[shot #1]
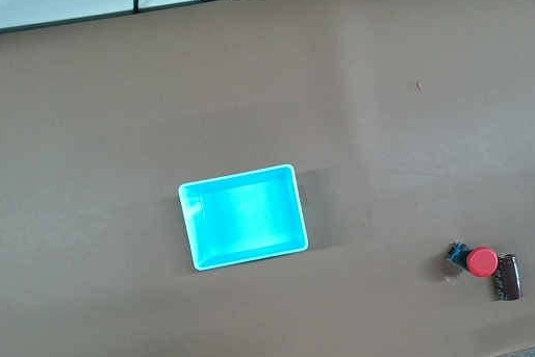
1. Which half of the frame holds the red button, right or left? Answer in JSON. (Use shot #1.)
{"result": "right"}
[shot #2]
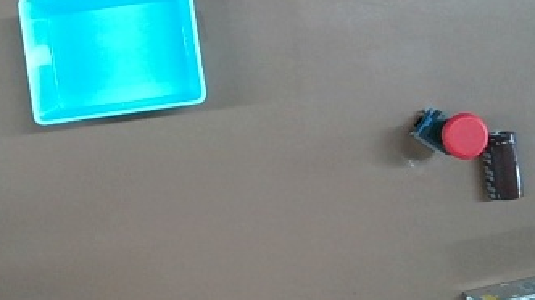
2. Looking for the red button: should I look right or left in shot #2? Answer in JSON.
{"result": "right"}
